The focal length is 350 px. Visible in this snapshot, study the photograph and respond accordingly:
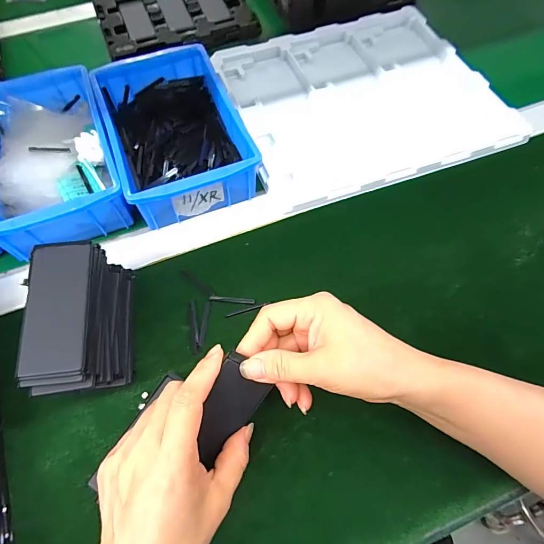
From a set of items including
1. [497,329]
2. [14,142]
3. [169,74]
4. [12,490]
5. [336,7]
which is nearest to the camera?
[12,490]

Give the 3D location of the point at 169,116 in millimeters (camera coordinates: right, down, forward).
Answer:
(-120, -180, 409)

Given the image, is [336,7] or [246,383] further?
[336,7]

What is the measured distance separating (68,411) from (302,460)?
0.199 m

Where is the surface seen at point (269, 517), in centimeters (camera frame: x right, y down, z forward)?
(-0.2, 18.3, 25.1)

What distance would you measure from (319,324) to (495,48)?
31.25 inches

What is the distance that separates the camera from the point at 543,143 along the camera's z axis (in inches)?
17.07

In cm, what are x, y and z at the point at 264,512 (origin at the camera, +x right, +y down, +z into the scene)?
(-0.6, 18.0, 25.2)

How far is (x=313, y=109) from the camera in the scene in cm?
44.4

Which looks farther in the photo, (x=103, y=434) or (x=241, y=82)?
(x=241, y=82)

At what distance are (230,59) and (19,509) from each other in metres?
0.546

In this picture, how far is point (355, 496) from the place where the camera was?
10.33 inches

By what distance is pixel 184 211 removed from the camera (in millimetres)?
363

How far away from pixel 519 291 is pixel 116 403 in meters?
0.388

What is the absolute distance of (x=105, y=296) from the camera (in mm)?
279

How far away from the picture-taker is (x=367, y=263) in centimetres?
36.1

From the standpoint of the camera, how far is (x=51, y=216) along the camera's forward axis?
1.000 ft

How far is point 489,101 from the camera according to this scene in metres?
0.453

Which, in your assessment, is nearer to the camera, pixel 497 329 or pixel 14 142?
pixel 497 329

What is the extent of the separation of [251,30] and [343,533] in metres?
0.626

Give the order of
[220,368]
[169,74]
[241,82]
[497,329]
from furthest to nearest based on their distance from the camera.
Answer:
[241,82] → [169,74] → [497,329] → [220,368]

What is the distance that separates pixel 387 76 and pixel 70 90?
0.399 m

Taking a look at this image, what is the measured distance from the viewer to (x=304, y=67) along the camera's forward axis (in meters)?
0.493
